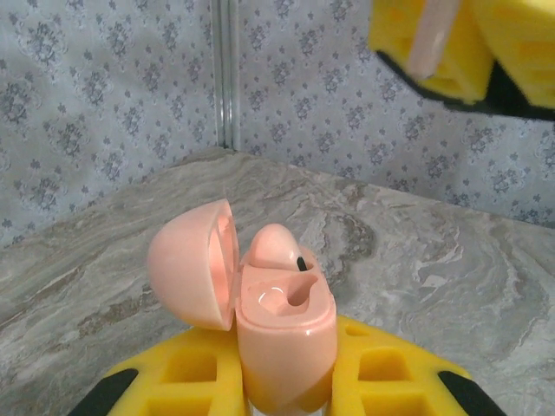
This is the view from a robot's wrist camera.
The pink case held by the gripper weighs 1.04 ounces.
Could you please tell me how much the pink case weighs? The pink case weighs 1.04 ounces.
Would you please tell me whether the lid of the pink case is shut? No, it's open.
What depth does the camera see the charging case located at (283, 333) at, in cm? Close to 5.8 cm.
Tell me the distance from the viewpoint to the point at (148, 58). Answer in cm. Looks like 59.0 cm.
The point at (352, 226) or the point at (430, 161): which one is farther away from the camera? The point at (430, 161), I'd say.
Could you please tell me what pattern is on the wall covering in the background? A floral pattern
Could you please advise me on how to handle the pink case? Grip its body gently, without straining the hinged lid.
